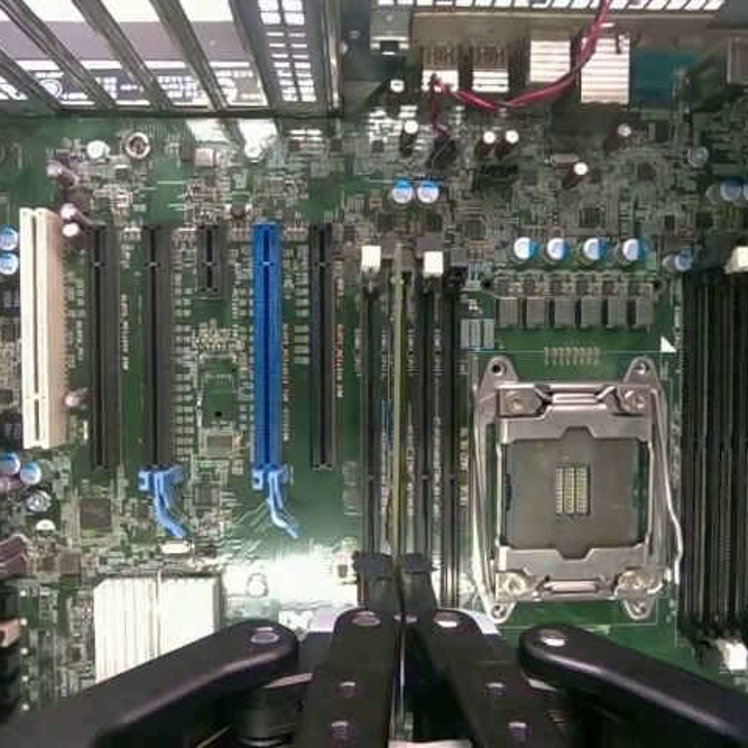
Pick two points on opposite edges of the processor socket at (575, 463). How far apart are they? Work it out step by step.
Physical size: about 8.3 cm
Edge pixels: (575, 384), (575, 599)
Size in pixels = 599 - 384 = 215 px
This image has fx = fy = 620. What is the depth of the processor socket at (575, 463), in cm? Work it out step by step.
Depth = focal length * physical size / size in pixels = 620 * 8.3 / 215 = 23.9 cm
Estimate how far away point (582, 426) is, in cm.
23.2
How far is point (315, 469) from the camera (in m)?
0.236
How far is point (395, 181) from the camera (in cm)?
23.5
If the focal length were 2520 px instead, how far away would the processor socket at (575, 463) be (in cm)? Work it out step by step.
Depth = focal length * physical size / size in pixels = 2520 * 8.3 / 215 = 97.3 cm
